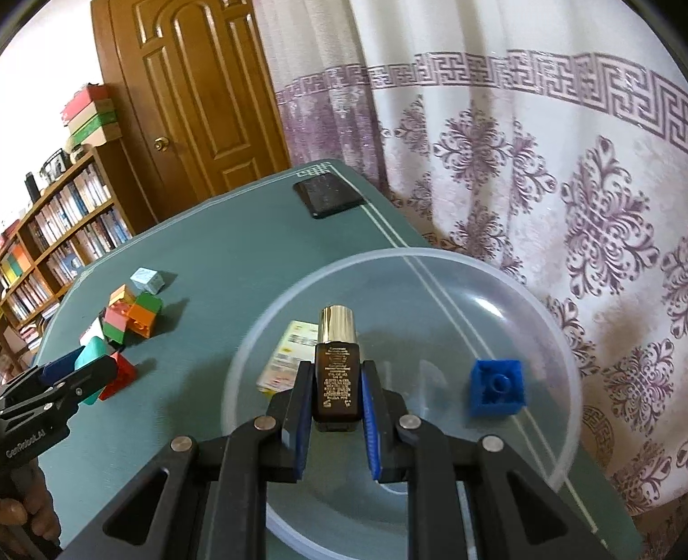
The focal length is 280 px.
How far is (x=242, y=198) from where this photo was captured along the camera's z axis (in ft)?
1.725

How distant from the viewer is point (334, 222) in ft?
1.198

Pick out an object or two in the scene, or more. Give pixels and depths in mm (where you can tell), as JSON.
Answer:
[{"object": "blue brick", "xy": [497, 388], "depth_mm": 143}, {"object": "clear plastic bowl", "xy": [542, 464]}, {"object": "gold cap", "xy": [337, 324], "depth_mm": 129}, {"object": "yellow carton", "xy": [291, 351], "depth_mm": 158}]

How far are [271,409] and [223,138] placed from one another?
1349 millimetres

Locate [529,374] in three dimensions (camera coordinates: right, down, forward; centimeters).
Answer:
(13.1, 6.3, 15.5)

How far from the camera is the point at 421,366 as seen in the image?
18.4 cm

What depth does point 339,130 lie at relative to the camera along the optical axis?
0.524 meters

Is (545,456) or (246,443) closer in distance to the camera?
(246,443)

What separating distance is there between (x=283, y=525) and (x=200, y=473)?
7.4cm

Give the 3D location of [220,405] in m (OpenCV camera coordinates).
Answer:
(-0.098, 0.098, 0.188)

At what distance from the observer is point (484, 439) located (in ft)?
0.216

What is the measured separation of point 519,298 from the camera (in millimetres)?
175

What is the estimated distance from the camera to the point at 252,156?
1.191 m

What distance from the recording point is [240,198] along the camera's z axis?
52.8 centimetres

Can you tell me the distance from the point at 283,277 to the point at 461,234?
0.952 feet

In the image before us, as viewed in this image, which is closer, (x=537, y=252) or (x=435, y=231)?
(x=537, y=252)

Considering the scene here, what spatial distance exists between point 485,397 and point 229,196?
0.594 metres

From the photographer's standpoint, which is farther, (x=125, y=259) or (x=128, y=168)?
(x=128, y=168)
